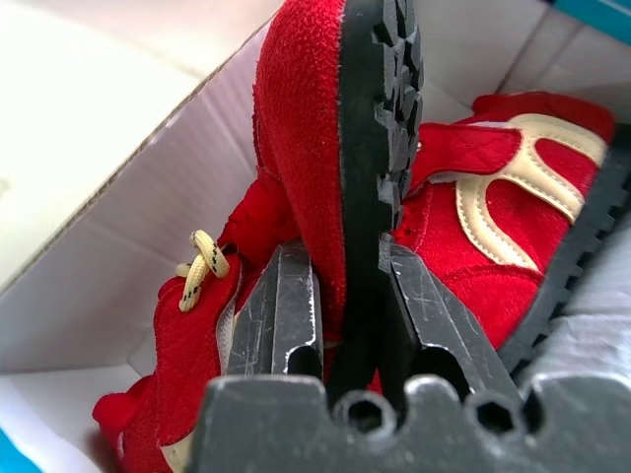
distance camera to the point at (543, 185) (mm)	132
Euclidean the point at (201, 329)–the point at (341, 180) (mm)	60
camera-to-point at (341, 180) distance (mm)	68
the point at (382, 152) camera depth (mm)	68
camera distance the point at (526, 65) minus the point at (201, 329) (mm)	69
